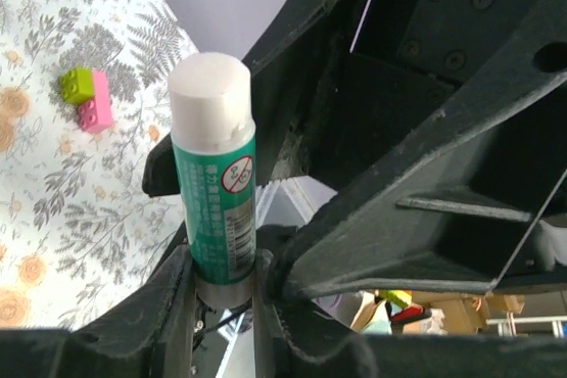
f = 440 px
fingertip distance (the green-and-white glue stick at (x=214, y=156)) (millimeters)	61
